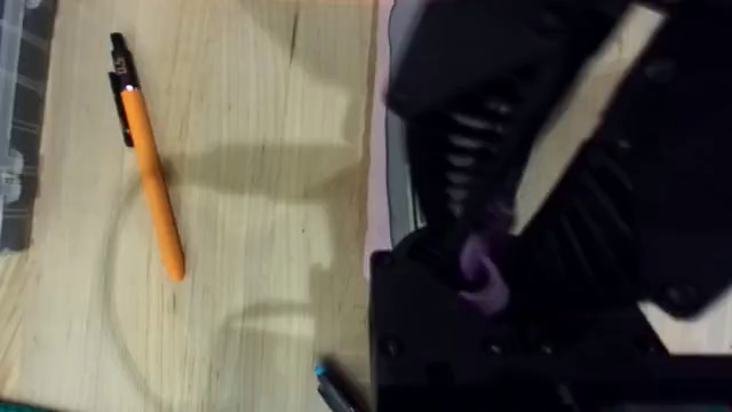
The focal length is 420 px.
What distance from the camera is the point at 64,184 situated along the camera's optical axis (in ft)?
0.797

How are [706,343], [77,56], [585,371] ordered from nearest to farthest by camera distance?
[585,371] → [77,56] → [706,343]

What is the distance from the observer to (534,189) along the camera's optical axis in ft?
0.881

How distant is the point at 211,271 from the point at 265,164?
0.072 metres

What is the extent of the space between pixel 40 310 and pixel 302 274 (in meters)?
0.152

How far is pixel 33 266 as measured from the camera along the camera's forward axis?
0.242 meters

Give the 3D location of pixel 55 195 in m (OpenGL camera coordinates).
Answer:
(-0.179, 0.009, -0.243)

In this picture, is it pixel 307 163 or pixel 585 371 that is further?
pixel 307 163

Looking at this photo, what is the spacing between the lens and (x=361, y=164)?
0.258 m

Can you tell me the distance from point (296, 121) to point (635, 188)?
199 mm

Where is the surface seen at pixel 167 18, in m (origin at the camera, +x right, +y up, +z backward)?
(-0.116, 0.114, -0.247)

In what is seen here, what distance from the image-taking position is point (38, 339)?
0.242 meters

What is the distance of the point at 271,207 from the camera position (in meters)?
0.253

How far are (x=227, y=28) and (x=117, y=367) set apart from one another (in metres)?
0.212

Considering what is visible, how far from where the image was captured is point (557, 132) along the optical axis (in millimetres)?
271

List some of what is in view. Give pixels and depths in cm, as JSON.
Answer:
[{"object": "orange pen", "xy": [149, 172], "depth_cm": 24.0}]

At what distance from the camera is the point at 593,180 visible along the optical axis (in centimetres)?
9.8

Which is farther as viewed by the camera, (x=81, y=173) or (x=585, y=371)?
(x=81, y=173)
